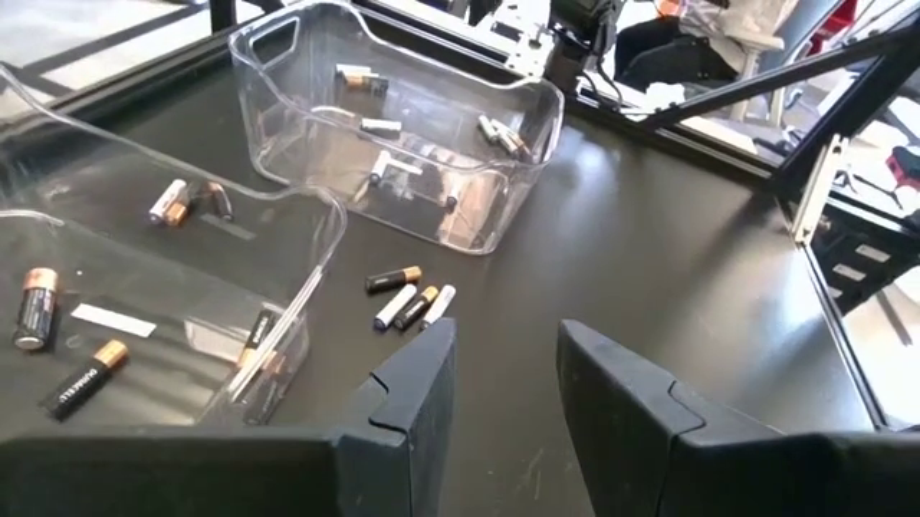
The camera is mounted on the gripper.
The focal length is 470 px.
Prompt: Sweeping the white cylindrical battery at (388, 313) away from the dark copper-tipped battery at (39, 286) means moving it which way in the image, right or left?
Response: right

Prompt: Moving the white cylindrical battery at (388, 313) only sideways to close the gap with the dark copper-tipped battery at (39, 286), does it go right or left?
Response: left

